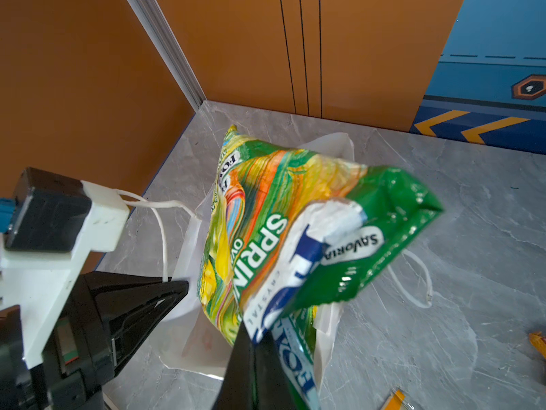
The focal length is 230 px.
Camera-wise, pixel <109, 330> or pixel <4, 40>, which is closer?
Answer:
Pixel <109, 330> and pixel <4, 40> differ in depth, and the closer of them is pixel <109, 330>.
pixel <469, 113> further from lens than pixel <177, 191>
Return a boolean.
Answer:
False
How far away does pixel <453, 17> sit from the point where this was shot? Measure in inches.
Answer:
The distance from the camera to pixel <453, 17> comes out to 14.0 inches.
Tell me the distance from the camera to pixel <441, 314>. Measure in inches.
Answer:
Pixel <441, 314> has a depth from the camera of 15.2 inches.
